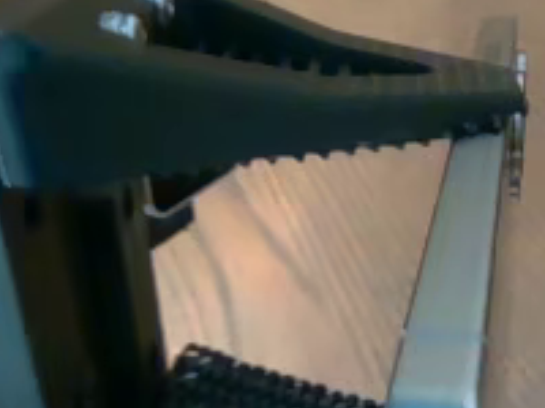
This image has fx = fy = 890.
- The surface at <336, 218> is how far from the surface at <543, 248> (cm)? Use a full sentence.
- distance from the surface at <543, 248> to the surface at <336, 218> is roughly 13.2 cm
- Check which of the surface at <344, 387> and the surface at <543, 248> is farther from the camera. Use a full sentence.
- Of the surface at <344, 387> and the surface at <543, 248>, the camera is farther from the surface at <344, 387>.
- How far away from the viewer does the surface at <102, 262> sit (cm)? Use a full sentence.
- Measured from the camera, the surface at <102, 262> is 16.7 cm away.
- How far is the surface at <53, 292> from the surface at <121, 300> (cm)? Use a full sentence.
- Measured in 3D, the distance from the surface at <53, 292> to the surface at <121, 300> is 3.5 cm.
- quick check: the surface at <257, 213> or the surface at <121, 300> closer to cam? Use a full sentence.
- Of the surface at <121, 300> and the surface at <257, 213>, the one nearer the lens is the surface at <121, 300>.
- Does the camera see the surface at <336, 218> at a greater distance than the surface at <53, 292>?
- Yes
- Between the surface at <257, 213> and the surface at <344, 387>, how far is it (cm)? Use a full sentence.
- The direct distance between the surface at <344, 387> and the surface at <257, 213> works out to 13.5 cm.
